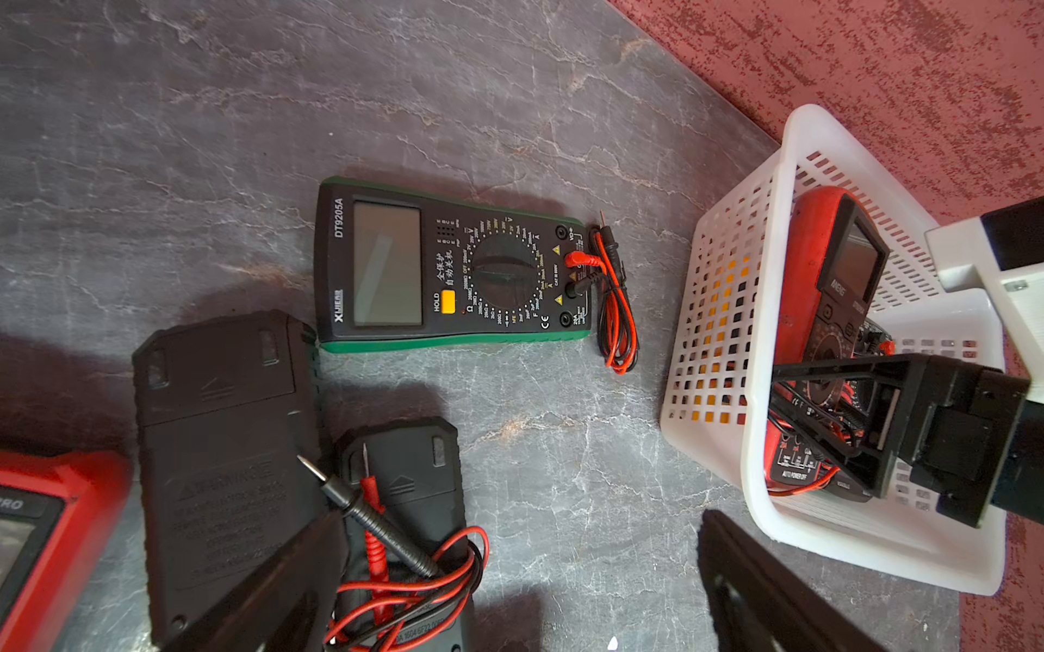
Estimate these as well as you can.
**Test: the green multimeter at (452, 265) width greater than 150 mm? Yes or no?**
no

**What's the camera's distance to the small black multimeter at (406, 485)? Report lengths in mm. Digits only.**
184

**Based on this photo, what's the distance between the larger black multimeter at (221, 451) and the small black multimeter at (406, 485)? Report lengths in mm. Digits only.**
79

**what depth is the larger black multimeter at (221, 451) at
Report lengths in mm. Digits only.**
146

